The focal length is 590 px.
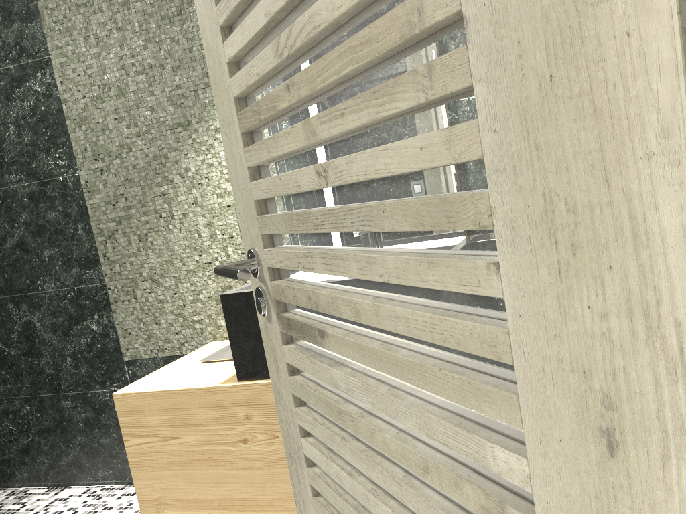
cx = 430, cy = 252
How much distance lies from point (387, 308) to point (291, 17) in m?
0.46

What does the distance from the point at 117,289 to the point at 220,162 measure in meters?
0.87

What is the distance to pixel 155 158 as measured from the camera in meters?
2.73

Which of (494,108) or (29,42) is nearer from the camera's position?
(494,108)

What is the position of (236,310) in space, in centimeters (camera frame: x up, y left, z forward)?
(-20, 68, 205)

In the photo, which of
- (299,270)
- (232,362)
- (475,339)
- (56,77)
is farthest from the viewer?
(56,77)

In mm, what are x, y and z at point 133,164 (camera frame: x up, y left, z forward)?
(418, 1404, 2767)

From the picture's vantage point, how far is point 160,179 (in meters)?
2.74

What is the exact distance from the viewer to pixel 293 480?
131 centimetres

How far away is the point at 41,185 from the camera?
2.91 m

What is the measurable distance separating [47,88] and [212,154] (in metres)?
0.93

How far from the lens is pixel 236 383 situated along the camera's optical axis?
2.09 metres

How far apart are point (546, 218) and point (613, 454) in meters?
0.20

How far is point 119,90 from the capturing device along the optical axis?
272 cm

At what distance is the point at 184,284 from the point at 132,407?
75cm

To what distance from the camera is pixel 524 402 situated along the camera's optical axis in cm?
55

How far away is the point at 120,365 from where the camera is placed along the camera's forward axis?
2.97 meters

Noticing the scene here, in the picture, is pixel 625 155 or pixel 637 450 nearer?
pixel 625 155

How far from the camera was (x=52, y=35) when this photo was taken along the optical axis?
275 cm

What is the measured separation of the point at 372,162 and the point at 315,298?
34 centimetres

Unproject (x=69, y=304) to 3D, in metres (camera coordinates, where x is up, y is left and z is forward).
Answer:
(-0.27, 1.84, 2.99)

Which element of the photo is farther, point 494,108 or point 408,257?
point 408,257

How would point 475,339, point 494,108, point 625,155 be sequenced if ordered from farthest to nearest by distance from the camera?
point 475,339, point 494,108, point 625,155
